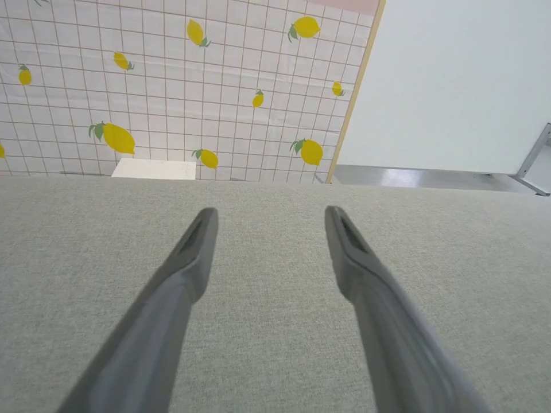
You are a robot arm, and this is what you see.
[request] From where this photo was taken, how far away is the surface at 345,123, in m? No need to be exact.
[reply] 0.90 m
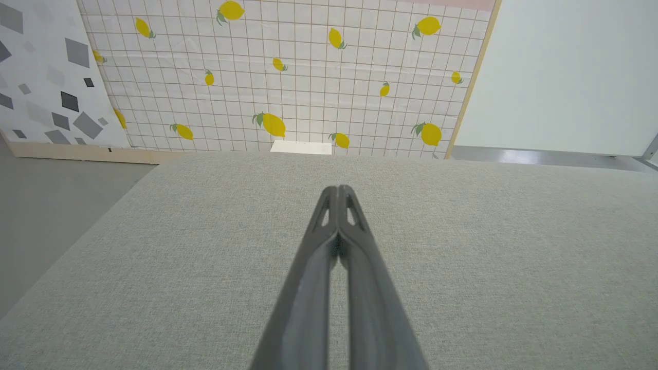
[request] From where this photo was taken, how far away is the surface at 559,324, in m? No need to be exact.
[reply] 0.20 m
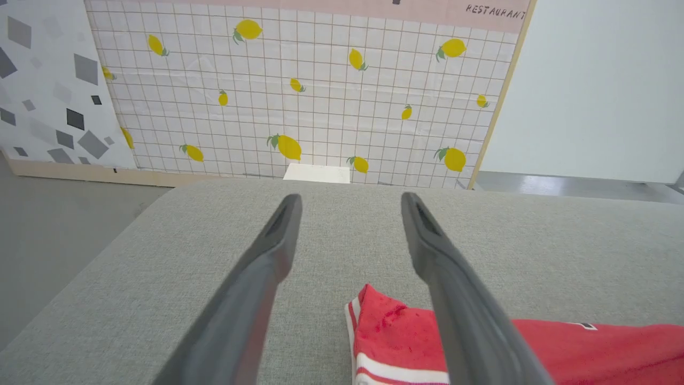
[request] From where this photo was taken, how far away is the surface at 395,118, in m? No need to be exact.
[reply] 0.86 m
